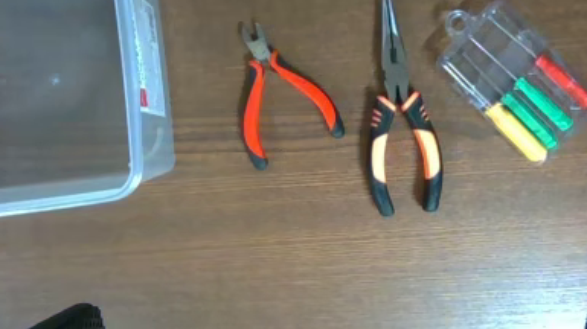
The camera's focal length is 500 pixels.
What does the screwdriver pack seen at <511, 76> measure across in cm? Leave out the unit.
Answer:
7.6
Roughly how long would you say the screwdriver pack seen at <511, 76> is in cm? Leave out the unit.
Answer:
13.3
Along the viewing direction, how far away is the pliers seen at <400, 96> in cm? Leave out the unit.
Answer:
38.0
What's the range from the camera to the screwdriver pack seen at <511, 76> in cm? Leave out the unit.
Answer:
38.4
